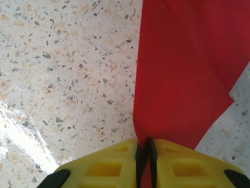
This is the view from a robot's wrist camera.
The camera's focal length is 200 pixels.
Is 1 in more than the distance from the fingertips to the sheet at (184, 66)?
no
